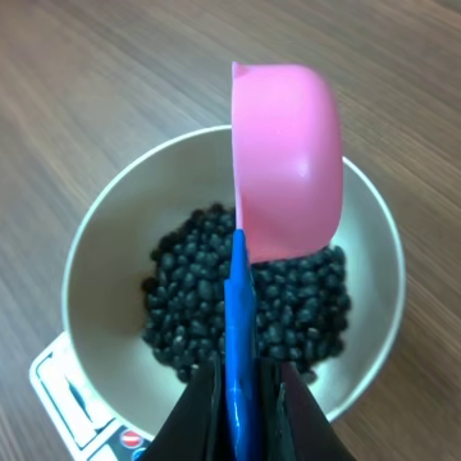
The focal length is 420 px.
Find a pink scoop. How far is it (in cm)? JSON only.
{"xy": [287, 151], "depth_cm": 11.6}
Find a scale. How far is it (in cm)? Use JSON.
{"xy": [96, 436], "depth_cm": 26.0}
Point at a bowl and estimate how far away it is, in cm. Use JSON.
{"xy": [176, 179], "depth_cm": 25.5}
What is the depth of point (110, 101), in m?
0.405
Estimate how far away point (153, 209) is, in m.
0.257
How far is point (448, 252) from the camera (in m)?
0.290
